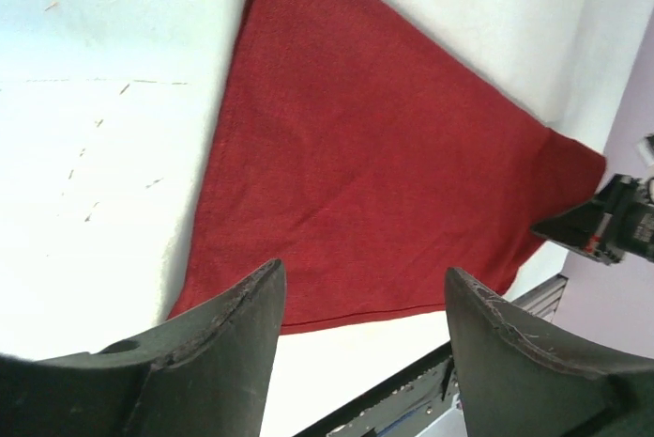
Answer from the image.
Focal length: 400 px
<question>How far is the red cloth seen at (x=385, y=179) from my fingertips? (Unit: cm)</question>
<answer>My estimate: 18.7 cm.</answer>
